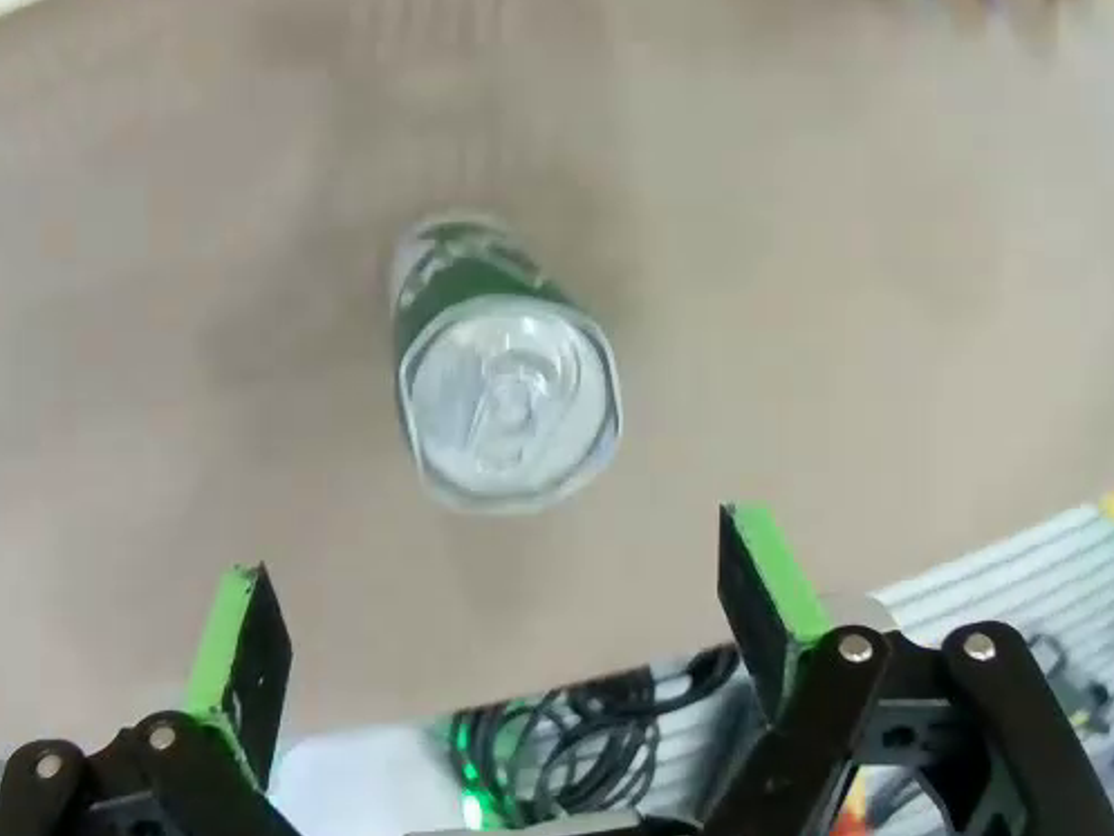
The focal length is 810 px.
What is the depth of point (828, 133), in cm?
30.5
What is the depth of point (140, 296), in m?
0.301
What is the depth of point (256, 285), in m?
0.304
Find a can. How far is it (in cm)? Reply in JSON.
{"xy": [507, 384], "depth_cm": 18.2}
